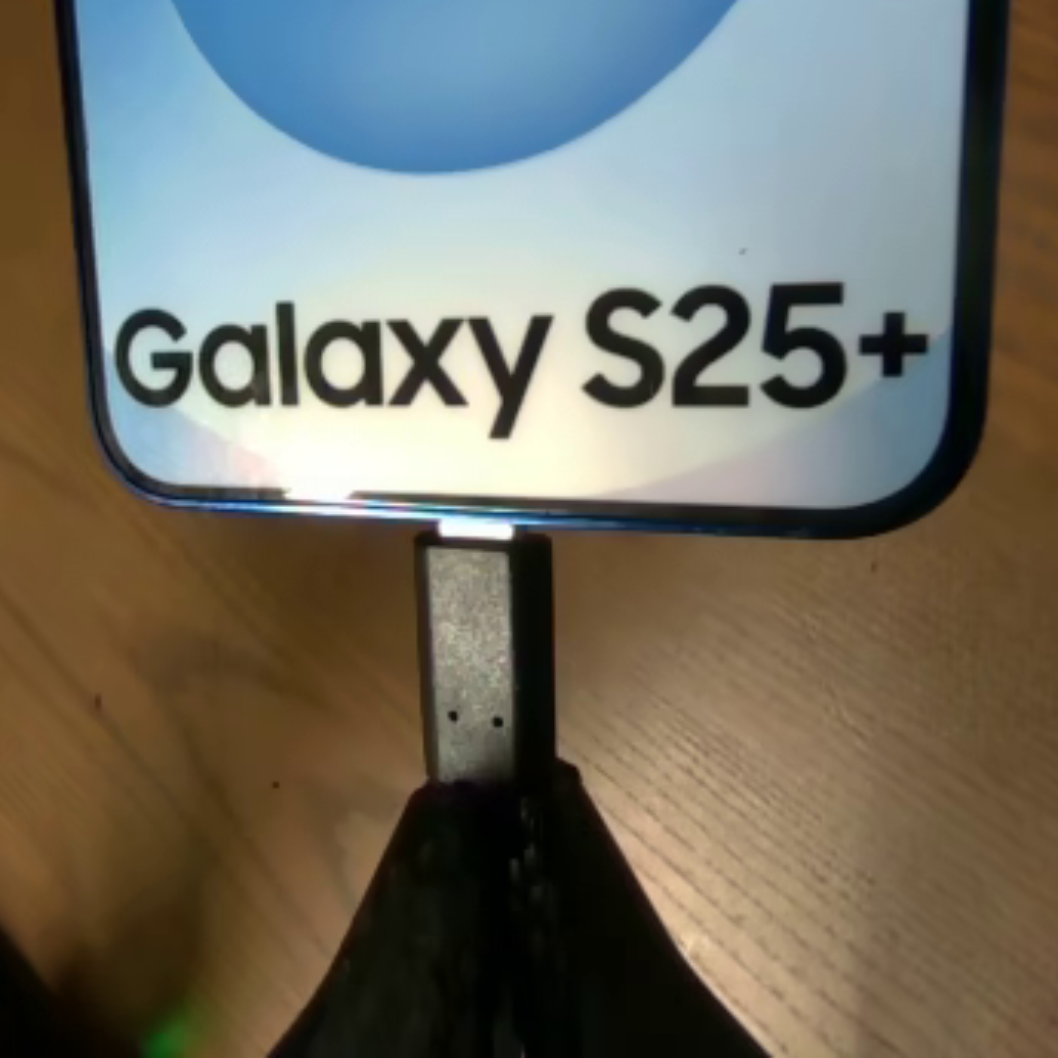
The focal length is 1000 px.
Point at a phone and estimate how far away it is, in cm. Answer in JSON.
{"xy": [535, 213], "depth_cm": 6.8}
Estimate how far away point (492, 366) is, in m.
0.07
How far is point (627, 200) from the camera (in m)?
0.07
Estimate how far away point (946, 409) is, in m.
0.06
